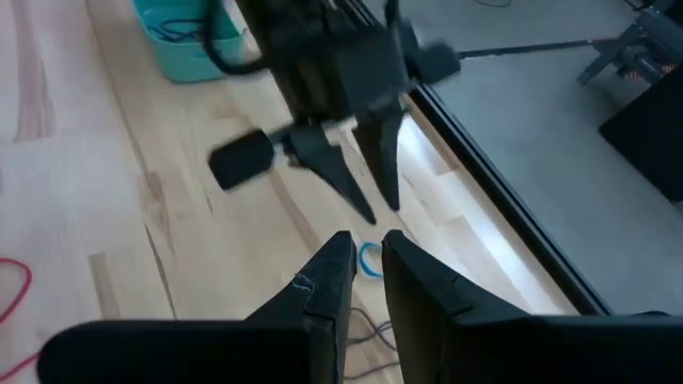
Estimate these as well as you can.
Q1. What's the camera's distance to the table located at (x=448, y=203)?
A: 0.8 m
B: 0.4 m
A1. B

Q2. Is the spot at (x=680, y=100) at less than 4.3 m from the camera?
A: No
B: Yes
A2. B

Q3. dist the table located at (x=448, y=203) to the spot at (x=621, y=67)?
A: 1.7 m
B: 3.3 m
A3. B

Q4. Pick the nearer of the spot at (x=568, y=155) and the spot at (x=296, y=225).
A: the spot at (x=296, y=225)
B: the spot at (x=568, y=155)
A4. A

Q5. Work out how far the spot at (x=667, y=257) is from the camera's viewpoint.
A: 2.6 m
B: 1.7 m
C: 1.2 m
A5. B

Q6. What distance is the spot at (x=621, y=67) from the camera at?
A: 2.7 m
B: 0.4 m
C: 0.8 m
D: 1.4 m
A6. A

Q7. depth of the spot at (x=623, y=90)
A: 19.3 m
B: 10.0 m
C: 5.1 m
D: 2.7 m
A7. D

